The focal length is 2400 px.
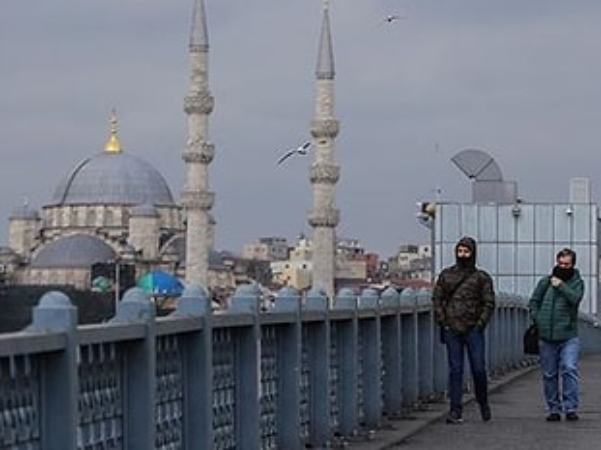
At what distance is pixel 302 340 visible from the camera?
1624 centimetres

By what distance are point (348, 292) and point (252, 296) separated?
4.99m

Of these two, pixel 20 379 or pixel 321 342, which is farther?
pixel 321 342

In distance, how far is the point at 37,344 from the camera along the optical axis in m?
8.94

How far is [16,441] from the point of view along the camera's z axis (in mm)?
8838

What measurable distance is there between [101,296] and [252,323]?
19372mm

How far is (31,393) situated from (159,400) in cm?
244

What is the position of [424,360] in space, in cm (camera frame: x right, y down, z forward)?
(123, 134, 2381)

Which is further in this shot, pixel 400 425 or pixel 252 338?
pixel 400 425

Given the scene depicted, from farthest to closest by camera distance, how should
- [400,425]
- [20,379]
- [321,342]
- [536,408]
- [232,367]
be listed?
[536,408]
[400,425]
[321,342]
[232,367]
[20,379]

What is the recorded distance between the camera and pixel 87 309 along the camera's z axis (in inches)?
929

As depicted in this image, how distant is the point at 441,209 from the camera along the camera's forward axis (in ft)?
218

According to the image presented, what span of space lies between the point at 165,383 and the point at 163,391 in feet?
0.19

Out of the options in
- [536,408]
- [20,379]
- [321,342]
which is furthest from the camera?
[536,408]

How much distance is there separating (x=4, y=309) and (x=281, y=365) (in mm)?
9606

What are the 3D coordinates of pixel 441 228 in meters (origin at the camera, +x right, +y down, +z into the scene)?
(3.86, 0.11, 65.69)

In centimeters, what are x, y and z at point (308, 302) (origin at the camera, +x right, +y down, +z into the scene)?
(5, 52, 1624)

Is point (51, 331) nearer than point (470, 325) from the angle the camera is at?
Yes

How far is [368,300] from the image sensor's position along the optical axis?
19558 mm

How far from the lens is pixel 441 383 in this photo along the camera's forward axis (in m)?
24.8

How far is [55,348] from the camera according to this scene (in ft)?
30.2

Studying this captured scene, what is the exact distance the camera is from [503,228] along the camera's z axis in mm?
68275

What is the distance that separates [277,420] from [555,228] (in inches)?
2126
